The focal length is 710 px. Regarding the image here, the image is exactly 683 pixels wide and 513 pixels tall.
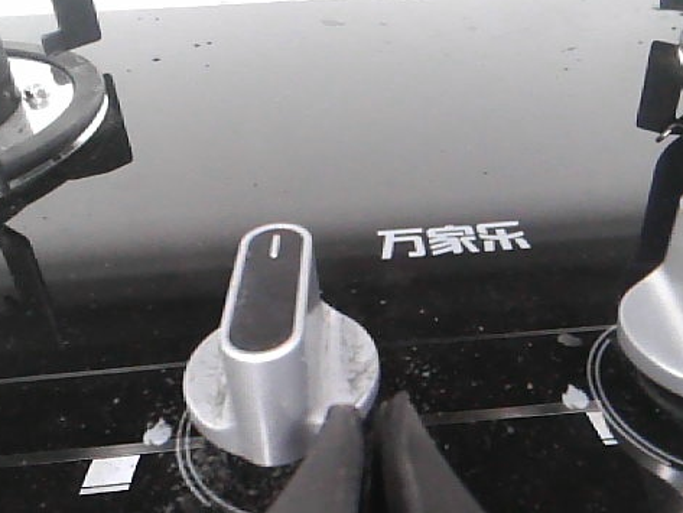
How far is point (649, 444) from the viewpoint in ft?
0.533

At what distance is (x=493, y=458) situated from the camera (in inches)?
6.51

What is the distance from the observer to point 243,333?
13.9 centimetres

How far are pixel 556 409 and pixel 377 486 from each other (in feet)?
0.289

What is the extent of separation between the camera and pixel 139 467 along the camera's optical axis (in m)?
0.171

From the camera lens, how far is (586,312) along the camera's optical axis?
0.682 ft

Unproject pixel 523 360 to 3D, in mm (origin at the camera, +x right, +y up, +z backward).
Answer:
(50, -28, -193)

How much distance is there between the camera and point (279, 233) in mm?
167

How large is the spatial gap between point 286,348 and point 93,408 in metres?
0.080

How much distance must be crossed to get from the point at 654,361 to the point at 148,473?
118mm

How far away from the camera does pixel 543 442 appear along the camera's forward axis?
6.61 inches

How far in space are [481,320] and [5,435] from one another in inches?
5.14

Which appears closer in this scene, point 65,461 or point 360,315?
point 65,461

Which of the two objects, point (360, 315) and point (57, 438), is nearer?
point (57, 438)

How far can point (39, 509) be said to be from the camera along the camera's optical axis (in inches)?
6.46

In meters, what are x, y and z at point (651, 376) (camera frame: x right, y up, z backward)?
(0.071, -0.027, -0.160)

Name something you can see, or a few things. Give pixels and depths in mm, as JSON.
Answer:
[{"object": "silver stove knob", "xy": [276, 348], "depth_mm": 135}]

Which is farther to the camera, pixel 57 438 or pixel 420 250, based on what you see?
pixel 420 250
